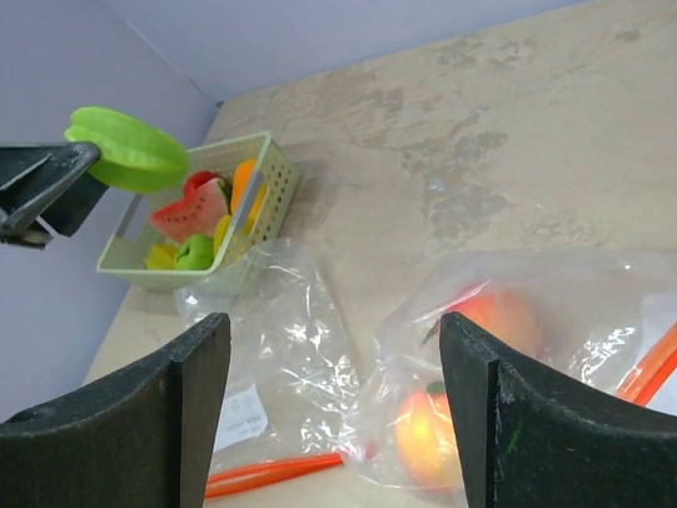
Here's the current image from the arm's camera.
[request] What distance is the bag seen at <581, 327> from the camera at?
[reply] Approx. 38.6cm
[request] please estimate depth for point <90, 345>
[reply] Approx. 80.4cm
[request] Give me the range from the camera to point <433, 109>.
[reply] Approx. 60.8cm
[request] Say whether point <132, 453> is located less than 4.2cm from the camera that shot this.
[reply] No
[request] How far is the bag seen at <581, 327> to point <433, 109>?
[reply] Approx. 33.3cm
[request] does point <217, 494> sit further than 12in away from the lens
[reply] Yes
